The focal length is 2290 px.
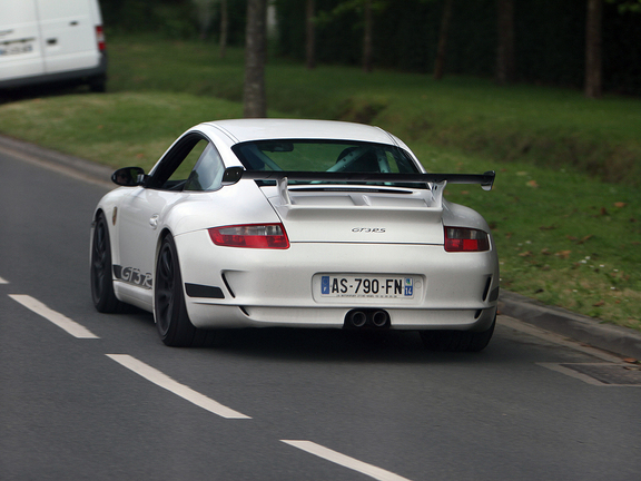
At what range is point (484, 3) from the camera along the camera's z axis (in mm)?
64935

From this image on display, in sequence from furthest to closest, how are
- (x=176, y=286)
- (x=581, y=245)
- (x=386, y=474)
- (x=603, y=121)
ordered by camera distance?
(x=603, y=121), (x=581, y=245), (x=176, y=286), (x=386, y=474)

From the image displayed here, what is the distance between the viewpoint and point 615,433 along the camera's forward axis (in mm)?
11292

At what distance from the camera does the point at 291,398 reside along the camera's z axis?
11957mm

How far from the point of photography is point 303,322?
1317cm

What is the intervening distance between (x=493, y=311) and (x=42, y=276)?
588cm

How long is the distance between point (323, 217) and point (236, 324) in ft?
2.77

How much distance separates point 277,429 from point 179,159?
5.51 meters

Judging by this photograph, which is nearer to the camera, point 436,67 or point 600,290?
point 600,290

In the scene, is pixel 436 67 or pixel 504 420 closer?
pixel 504 420

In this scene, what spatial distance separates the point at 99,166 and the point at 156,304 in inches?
772

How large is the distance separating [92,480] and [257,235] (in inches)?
163

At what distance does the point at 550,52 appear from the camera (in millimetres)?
59940

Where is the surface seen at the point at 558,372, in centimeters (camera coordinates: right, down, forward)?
(145, 80, 1400)

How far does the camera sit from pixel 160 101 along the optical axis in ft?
152

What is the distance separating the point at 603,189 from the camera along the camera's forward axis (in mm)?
29335

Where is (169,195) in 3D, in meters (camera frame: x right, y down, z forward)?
(-0.99, -0.30, 15.04)

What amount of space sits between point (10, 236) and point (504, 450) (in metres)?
13.1

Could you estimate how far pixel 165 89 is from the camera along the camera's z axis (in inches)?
2244

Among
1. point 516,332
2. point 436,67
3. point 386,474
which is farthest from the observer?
point 436,67

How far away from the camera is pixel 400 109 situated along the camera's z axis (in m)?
44.5

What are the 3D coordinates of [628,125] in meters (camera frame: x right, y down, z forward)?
(5.14, -1.92, 38.34)

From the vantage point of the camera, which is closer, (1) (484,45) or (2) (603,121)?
(2) (603,121)
